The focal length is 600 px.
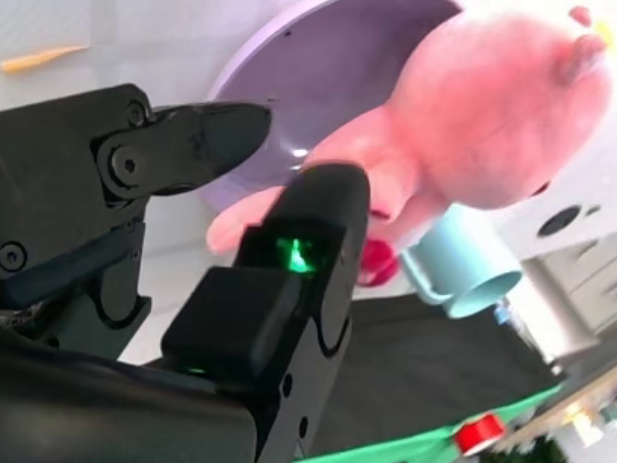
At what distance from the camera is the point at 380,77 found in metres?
0.402

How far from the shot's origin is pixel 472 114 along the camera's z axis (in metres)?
0.289

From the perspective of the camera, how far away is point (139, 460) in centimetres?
6.9

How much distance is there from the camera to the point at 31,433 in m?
0.057

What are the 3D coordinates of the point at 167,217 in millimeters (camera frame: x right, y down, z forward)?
(-100, -10, 417)

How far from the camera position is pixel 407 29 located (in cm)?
37.1

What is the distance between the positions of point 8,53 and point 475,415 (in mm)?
981

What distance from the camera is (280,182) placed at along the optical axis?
430mm

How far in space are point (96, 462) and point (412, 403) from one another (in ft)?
3.328

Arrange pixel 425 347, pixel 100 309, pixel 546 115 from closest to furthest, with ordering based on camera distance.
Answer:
pixel 100 309 → pixel 546 115 → pixel 425 347

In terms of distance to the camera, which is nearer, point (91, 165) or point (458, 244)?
point (91, 165)

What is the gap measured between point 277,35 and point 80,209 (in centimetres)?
26.8

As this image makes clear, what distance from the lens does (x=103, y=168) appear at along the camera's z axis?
0.093 metres

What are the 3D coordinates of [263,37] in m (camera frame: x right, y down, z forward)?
(-0.024, -0.101, 0.319)

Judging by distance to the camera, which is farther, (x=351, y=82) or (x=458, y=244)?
(x=458, y=244)

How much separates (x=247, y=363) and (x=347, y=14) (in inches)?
11.06

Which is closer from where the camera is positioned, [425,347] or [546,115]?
[546,115]

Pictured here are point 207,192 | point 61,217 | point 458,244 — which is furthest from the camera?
point 458,244

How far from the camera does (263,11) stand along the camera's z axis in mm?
325

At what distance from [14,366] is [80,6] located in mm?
257

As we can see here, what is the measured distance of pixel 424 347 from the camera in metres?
1.105

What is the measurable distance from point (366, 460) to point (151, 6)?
2.902 ft

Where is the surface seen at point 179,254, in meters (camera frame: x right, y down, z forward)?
(-0.101, 0.018, 0.459)
